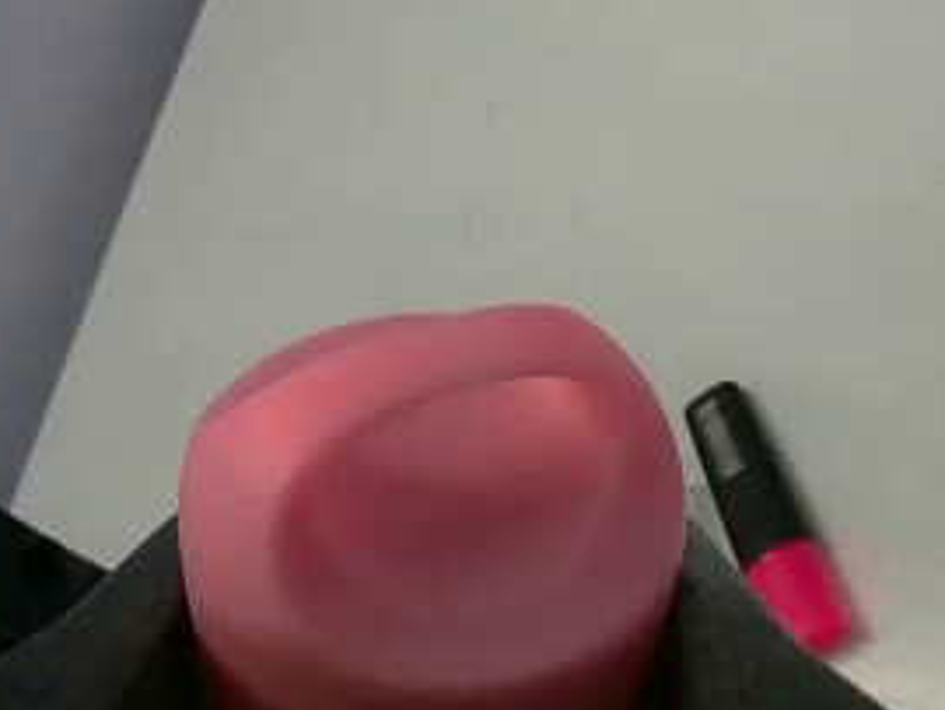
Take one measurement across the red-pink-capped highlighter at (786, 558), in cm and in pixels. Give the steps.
Real size: about 10.4 cm
Edge pixels: (702, 397), (838, 657)
Size in the image = sqrt((838 - 702)^2 + (657 - 397)^2) = 293 px
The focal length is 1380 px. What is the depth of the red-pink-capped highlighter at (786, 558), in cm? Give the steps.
Distance = focal length * real size / size in the image = 1380 * 10.4 / 293 = 49.0 cm
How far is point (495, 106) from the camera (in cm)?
65.1
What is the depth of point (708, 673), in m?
0.10
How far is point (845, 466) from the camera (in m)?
0.46
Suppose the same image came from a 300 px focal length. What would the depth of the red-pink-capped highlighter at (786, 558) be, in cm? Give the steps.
Distance = focal length * real size / size in the image = 300 * 10.4 / 293 = 10.6 cm
